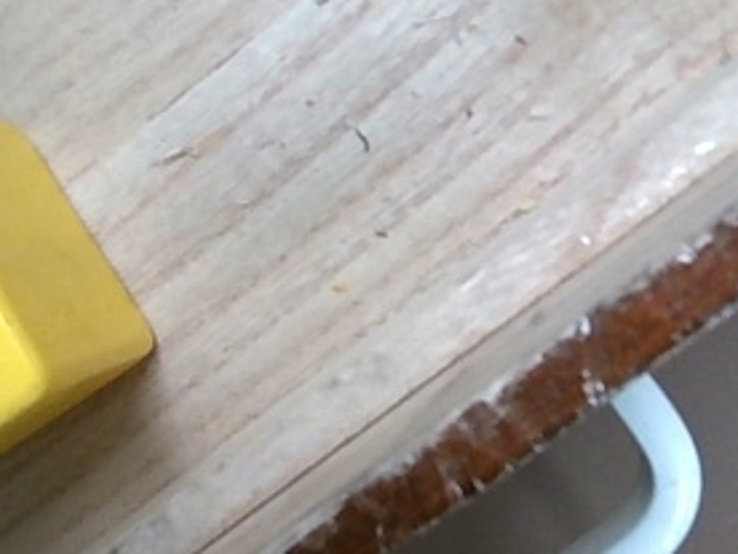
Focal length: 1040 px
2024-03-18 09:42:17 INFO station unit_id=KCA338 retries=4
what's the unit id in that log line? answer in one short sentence the unit id is KCA338.
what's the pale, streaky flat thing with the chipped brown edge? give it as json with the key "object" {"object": "wooden board or tabletop"}
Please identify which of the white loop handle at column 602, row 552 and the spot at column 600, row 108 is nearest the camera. the white loop handle at column 602, row 552
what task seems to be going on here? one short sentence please it's not clear, but the camera is close over a worn wooden surface with a yellow object on it, so it may be about to handle that object.
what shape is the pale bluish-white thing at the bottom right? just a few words a curved loop
